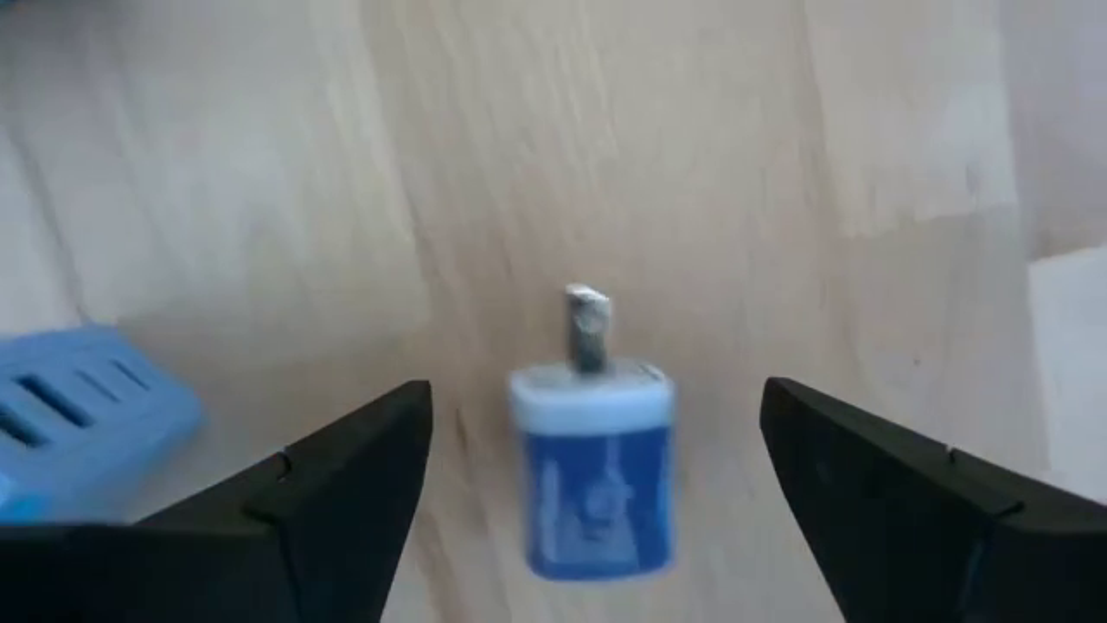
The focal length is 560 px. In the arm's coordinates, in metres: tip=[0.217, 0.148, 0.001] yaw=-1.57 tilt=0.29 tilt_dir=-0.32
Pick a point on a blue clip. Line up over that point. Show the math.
Blue clip: at (590, 466)
Going straight down, the gripper lands at: (605, 405)
Offset right in the image: about -0.004 m
Offset up in the image: about -0.009 m
Image right, in the arm's axes = (cos(yaw), sin(yaw)) = (cos(-1.57), sin(-1.57)) = (0.001, -1.000)
Image up, in the arm's axes = (-sin(yaw), cos(yaw)) = (1.000, 0.001)
Move = offset right * image right + offset up * image up = -0.004 * (0.001, -1.000) + (-0.009) * (1.000, 0.001) = (-0.009, 0.004) m
Goal = tip + move = (0.217, 0.148) + (-0.009, 0.004) = (0.208, 0.152) m
Length of the move = sqrt((-0.009)^2 + 0.004^2) = 0.010 m
Lined up before moving (within 0.02 m)? 0.010 < 0.02, so yes
